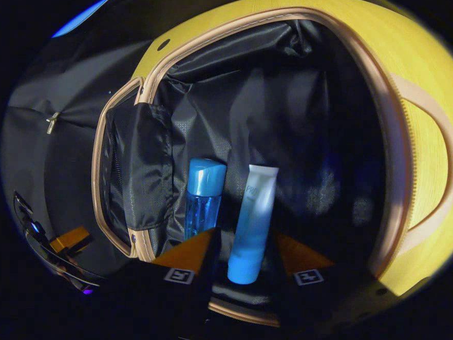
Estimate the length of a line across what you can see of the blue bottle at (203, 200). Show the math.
Physical size ~ 3.3 cm
Edges: (186, 198), (220, 202)
Size in the image = sqrt((220 - 186)**2 + (202 - 198)**2) = 34 px
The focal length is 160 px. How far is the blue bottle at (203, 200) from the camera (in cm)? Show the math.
Distance from the camera = focal length * physical size / size in the image = 160 * 3.3 / 34 = 15.5 cm
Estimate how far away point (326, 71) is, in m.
0.12
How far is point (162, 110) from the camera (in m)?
0.19
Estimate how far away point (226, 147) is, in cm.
17.2
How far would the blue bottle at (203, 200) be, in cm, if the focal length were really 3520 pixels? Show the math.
Distance from the camera = focal length * physical size / size in the image = 3520 * 3.3 / 34 = 341.6 cm
